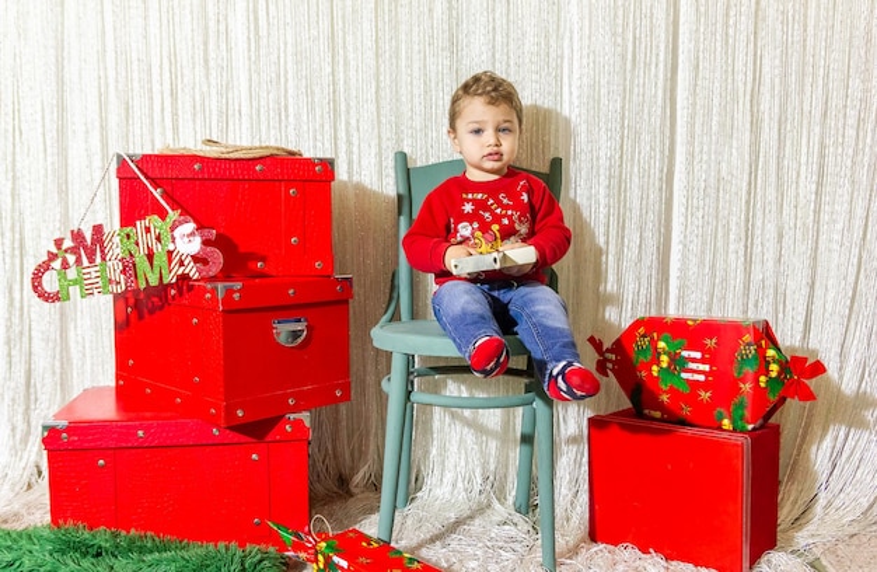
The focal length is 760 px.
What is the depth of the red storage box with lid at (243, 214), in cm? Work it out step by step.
Edge pixels: (118, 214), (331, 218)
True size ~ 39.0 cm
Apparent size = sqrt((331 - 118)**2 + (218 - 214)**2) = 213 px
Depth = focal length * true size / apparent size = 760 * 39.0 / 213 = 139.2 cm
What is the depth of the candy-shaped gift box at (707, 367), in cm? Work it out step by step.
Edge pixels: (595, 364), (826, 372)
True size ~ 38.9 cm
Apparent size = sqrt((826 - 595)**2 + (372 - 364)**2) = 231 px
Depth = focal length * true size / apparent size = 760 * 38.9 / 231 = 128.0 cm
